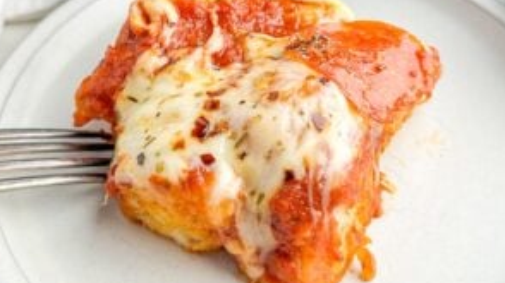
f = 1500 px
Q: How far away from the viewer does the casserole serving near (256, 122) sit?
A: 42.7 centimetres
Q: Estimate the camera's range to the pepperoni slice near (371, 64).
A: 45.9 centimetres
Q: distance camera the point at (234, 18)
A: 48.1 centimetres
Q: Does the point at (35, 155) sit beyond the 30 centimetres mark from the camera? True or false?
A: true
Q: How far is the point at (431, 180) from me, looking through this camera?
A: 46.4 centimetres
Q: Quick one: depth of the point at (251, 155)?
A: 42.5 centimetres
